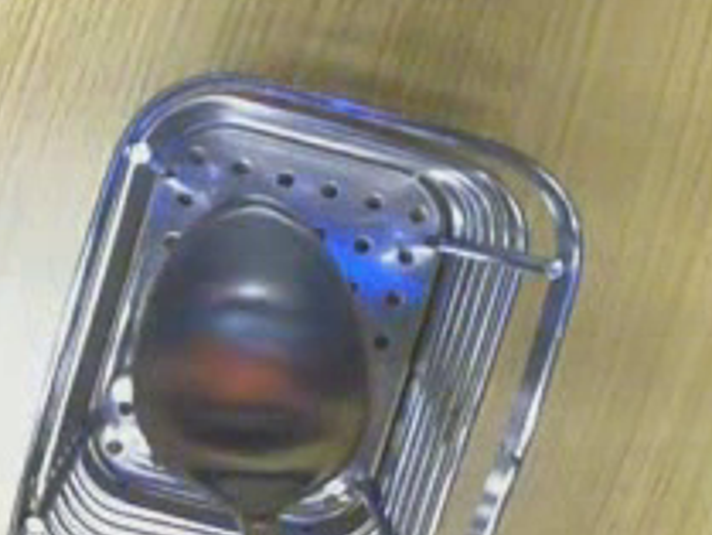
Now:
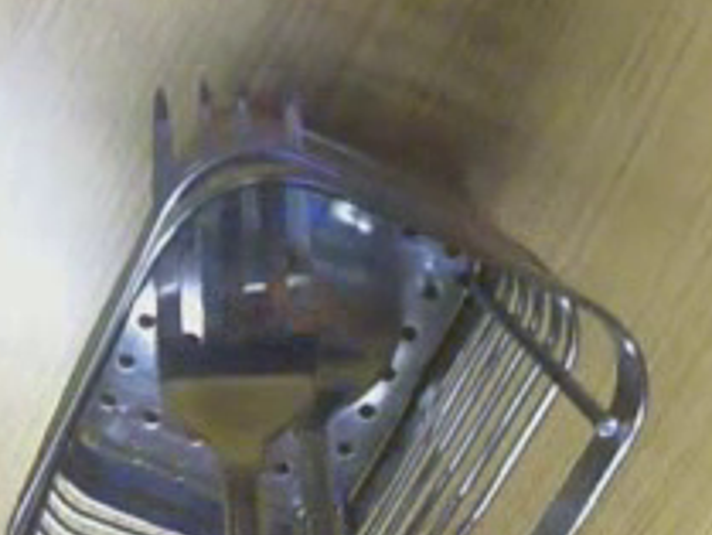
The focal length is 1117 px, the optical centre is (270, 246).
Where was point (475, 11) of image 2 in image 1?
[401, 8]
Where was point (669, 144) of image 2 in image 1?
[604, 100]
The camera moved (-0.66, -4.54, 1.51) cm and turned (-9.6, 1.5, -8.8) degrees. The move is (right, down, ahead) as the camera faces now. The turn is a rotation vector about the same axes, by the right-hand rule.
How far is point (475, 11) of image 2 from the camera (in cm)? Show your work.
Same point in image 1: (401, 8)
Lens distortion: too large to triangulate
Depth: about 23.3 cm
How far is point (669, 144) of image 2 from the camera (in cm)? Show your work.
Same point in image 1: (604, 100)
Lens distortion: too large to triangulate
Depth: about 24.0 cm
